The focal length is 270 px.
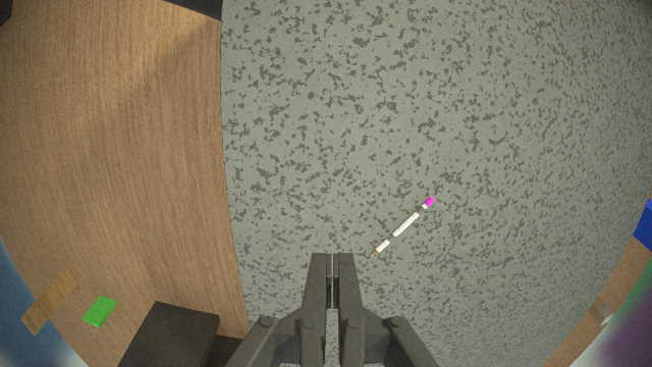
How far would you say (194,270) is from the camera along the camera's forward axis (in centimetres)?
151.7

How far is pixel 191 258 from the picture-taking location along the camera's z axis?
1476 mm

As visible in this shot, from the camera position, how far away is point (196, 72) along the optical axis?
3.458 ft

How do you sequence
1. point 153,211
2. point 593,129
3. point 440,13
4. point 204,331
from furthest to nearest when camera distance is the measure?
1. point 204,331
2. point 153,211
3. point 593,129
4. point 440,13

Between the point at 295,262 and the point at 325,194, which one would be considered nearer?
the point at 325,194

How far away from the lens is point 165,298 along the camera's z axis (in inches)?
65.27

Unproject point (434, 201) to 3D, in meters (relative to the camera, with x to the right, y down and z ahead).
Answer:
(0.145, 0.024, 0.341)

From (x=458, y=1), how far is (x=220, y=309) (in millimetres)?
2006

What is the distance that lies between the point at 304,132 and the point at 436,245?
0.819 ft

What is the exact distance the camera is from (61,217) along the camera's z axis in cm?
141.8

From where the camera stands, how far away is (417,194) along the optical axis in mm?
337

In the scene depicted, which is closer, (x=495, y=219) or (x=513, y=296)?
(x=495, y=219)

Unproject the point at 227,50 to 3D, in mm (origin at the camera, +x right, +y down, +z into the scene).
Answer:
(-112, -152, 269)

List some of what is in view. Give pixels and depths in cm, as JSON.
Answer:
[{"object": "pencil", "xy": [403, 225], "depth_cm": 34.9}]

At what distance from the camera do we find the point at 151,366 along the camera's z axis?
3.833 ft

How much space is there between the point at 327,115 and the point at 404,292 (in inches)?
12.08

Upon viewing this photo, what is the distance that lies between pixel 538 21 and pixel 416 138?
9.81 inches

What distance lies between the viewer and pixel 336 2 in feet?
0.813
